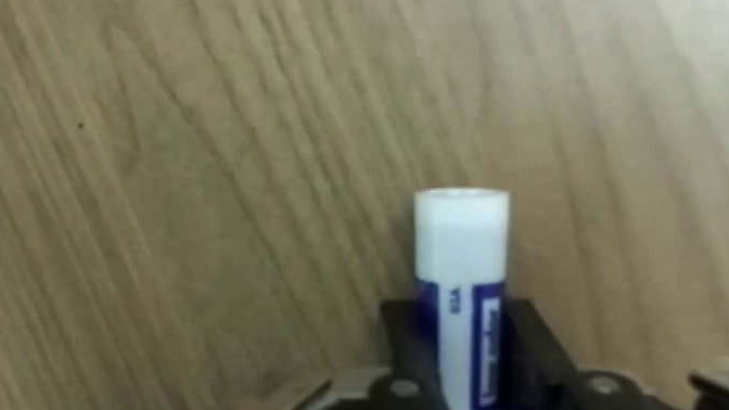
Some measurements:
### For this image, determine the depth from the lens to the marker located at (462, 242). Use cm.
Depth: 16.2 cm.

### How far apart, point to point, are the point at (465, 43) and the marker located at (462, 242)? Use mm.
About 44 mm.

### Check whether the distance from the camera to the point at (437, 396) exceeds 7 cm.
yes

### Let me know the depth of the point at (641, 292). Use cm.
17.0 cm, roughly.

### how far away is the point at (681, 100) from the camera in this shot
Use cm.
16.7 cm or so.

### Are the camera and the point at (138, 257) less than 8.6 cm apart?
no

